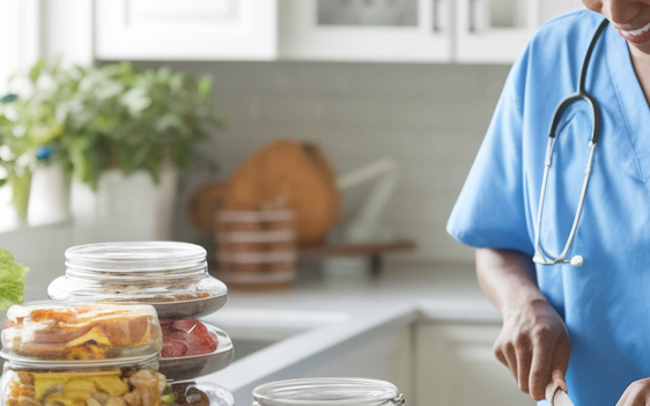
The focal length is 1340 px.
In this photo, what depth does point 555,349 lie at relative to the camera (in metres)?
1.52

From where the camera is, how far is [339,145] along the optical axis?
3.77 m

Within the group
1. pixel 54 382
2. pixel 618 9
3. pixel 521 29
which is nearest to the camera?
pixel 54 382

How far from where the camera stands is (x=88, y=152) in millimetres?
3241

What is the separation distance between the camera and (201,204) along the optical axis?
3596 mm

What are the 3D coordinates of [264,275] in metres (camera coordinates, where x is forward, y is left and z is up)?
(3.38, 0.15, -0.18)

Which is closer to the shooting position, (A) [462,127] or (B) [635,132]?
(B) [635,132]

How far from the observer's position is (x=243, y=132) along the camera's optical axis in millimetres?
3826

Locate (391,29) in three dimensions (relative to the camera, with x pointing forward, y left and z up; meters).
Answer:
(3.31, -0.16, 0.43)

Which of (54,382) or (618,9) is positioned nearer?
(54,382)

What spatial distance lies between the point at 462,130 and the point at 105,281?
2.45 m

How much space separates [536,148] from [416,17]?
61.1 inches

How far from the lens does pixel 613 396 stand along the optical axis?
1.68 metres

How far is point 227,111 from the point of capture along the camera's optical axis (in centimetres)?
382

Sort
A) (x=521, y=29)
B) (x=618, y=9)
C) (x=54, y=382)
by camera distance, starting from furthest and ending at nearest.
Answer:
(x=521, y=29) → (x=618, y=9) → (x=54, y=382)

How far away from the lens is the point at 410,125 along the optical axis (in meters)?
3.71

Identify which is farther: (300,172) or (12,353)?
(300,172)

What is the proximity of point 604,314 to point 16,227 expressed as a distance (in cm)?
176

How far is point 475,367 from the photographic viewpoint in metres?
3.04

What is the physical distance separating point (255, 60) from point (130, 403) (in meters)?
2.65

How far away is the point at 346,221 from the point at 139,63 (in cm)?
71

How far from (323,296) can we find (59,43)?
954 millimetres

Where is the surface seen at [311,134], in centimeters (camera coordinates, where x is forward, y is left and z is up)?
(379, 4, 19)
